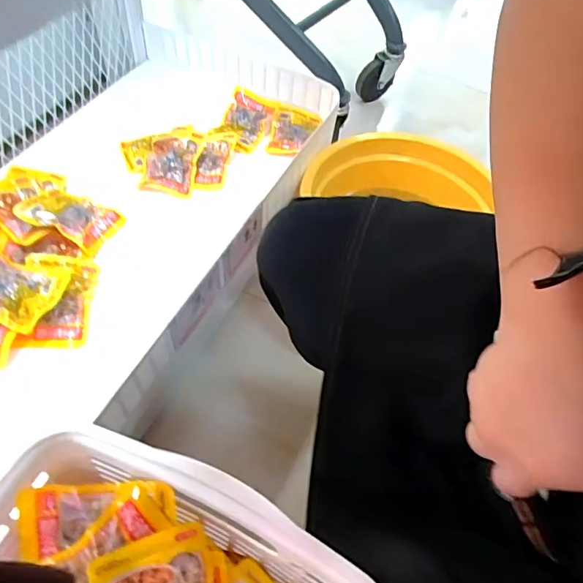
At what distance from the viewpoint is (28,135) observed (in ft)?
2.412

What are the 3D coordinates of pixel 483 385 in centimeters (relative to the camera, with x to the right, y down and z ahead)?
(10.7, 5.3, 26.5)

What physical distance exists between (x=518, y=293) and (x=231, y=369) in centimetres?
46.4

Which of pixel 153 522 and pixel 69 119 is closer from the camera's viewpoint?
pixel 153 522

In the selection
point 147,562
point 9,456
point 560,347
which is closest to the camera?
point 560,347

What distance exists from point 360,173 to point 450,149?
0.147m

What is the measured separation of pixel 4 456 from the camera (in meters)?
0.461

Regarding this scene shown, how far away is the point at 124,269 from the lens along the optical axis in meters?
0.609

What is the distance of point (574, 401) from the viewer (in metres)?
0.225

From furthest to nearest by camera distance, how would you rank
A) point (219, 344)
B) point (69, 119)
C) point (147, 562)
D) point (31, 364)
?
point (69, 119) > point (219, 344) > point (31, 364) > point (147, 562)

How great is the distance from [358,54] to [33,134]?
2.520ft

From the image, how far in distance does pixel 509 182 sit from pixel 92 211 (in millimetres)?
531

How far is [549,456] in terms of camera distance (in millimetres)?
237

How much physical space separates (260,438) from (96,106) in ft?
2.032

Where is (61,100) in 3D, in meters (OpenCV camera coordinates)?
(-0.372, -0.310, 0.767)

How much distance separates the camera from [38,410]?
493mm

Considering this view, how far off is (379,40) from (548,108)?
1004 millimetres

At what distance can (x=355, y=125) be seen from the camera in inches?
41.12

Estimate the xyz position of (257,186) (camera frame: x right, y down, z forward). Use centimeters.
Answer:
(-5.3, -16.0, 72.2)

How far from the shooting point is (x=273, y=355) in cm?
65.2

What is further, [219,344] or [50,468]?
[219,344]

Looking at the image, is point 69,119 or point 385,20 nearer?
point 69,119

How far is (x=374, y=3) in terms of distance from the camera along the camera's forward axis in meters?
0.945
